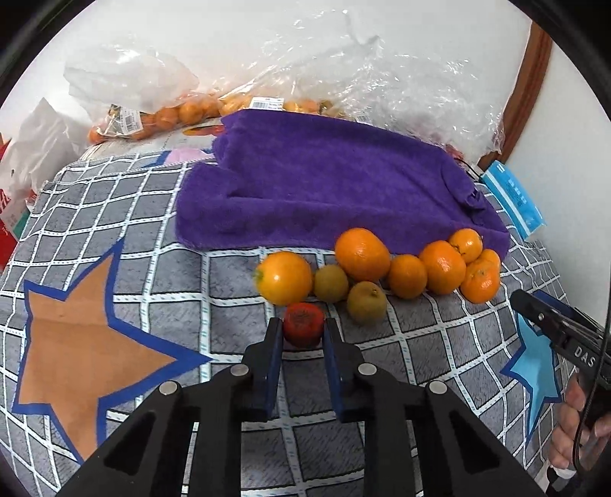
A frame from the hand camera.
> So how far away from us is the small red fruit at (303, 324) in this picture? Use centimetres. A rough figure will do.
11 centimetres
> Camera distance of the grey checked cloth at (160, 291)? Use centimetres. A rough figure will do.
13 centimetres
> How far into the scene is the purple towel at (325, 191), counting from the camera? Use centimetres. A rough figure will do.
22 centimetres
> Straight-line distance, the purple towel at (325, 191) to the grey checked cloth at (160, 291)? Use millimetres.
170 millimetres
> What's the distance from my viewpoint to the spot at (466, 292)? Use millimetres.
174 millimetres
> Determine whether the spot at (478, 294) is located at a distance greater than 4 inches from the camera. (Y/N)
Y
